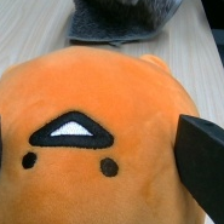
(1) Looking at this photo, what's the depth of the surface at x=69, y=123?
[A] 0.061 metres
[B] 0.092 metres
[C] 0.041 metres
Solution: B
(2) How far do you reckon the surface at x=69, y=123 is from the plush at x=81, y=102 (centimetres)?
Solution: 0.9 centimetres
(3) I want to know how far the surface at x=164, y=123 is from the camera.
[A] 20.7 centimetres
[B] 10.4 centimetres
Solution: B
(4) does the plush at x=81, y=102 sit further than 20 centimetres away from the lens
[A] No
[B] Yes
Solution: A
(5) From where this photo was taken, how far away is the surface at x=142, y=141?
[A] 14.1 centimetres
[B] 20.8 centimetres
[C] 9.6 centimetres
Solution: C
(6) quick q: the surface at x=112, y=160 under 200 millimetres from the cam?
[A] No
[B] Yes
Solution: B
